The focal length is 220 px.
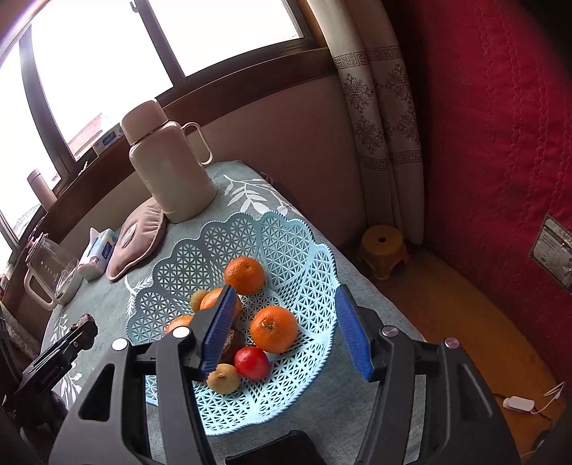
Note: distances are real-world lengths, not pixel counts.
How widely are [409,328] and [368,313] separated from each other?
102mm

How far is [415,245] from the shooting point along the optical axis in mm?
955

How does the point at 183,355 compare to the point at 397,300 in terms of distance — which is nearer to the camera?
the point at 183,355

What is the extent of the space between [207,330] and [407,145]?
83.9cm

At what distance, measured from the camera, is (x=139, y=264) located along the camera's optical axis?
341 mm

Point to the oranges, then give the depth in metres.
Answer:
(273, 329), 0.154 metres

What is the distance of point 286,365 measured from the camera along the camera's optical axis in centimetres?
15.2

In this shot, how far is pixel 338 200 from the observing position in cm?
93.5

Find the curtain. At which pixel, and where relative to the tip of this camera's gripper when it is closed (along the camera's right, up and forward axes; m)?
[379, 118], offset (0.326, 0.435, 0.498)

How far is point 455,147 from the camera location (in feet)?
1.838

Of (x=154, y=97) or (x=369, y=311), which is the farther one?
(x=154, y=97)

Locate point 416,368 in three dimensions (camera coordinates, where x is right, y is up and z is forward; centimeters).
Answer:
(5.0, -5.0, 6.0)

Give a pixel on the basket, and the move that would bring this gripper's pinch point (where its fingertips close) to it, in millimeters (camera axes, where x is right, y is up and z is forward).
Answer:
(279, 232), offset (-6, 38, 91)

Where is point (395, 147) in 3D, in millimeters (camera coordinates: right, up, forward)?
(411, 320, 686)

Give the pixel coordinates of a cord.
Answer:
(518, 404)

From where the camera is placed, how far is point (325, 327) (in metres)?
0.142

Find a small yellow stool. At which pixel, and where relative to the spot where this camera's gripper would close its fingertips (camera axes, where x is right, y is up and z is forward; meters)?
(382,250), offset (0.424, -0.032, 0.748)

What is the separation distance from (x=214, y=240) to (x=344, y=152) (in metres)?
0.745

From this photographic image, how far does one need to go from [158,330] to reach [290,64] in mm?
777

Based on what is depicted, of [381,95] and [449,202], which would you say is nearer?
[381,95]

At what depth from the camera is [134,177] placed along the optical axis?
0.539m

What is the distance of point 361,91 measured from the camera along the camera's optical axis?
582mm
